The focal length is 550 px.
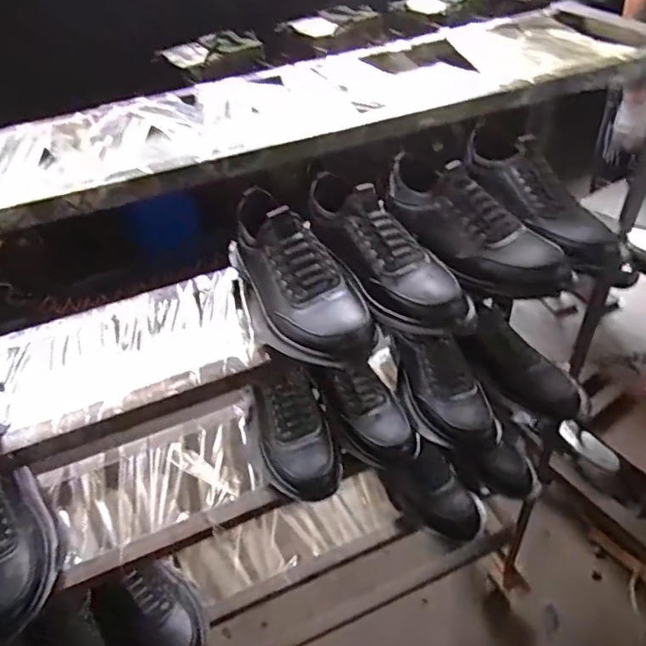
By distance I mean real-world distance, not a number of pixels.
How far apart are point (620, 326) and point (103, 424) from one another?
120.0 centimetres

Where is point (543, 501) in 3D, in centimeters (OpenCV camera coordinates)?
(71.6, 57.8, 177.6)

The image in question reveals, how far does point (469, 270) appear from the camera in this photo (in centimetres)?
66.8

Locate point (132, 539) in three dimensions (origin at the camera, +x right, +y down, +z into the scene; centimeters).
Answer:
(-27.3, 31.0, 78.8)

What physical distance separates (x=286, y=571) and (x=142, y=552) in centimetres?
33.7

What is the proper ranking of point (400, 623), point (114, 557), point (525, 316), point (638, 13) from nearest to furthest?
point (114, 557) < point (525, 316) < point (400, 623) < point (638, 13)

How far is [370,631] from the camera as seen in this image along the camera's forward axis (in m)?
1.516

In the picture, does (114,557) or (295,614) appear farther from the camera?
(295,614)

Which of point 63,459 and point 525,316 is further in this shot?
point 525,316

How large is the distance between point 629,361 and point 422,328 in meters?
0.788

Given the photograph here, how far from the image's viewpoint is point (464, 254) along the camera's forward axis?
2.202 ft

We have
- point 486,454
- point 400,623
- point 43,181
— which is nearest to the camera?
point 43,181

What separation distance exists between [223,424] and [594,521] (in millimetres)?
1365

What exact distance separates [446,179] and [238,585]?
2.607 feet

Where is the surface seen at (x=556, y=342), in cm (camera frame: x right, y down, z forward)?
(54.1, 4.5, 126.7)

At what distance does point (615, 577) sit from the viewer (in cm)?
161.2

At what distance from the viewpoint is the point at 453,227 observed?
0.676 meters

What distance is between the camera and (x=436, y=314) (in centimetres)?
58.9

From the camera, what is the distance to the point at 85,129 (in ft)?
1.644

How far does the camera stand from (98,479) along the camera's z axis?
0.868 meters

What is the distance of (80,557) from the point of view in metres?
0.765

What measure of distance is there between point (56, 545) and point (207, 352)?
38.7 cm

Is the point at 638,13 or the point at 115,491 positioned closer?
the point at 115,491
